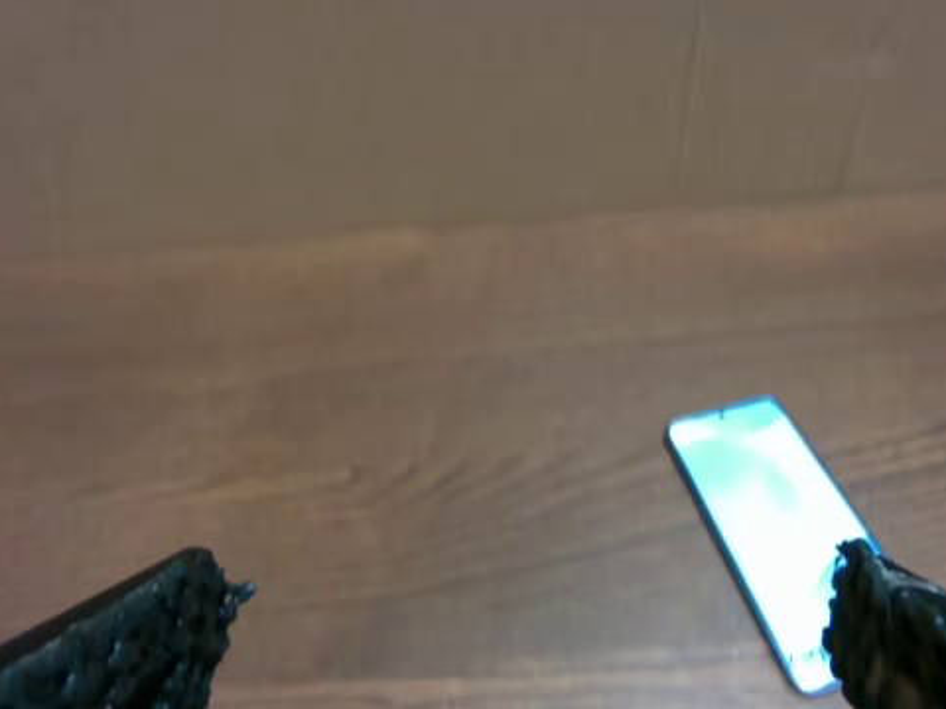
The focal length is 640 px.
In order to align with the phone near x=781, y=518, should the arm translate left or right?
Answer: right
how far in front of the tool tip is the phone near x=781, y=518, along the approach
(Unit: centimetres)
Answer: 19.6
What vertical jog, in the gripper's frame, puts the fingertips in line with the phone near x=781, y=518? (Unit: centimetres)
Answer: down 15.5
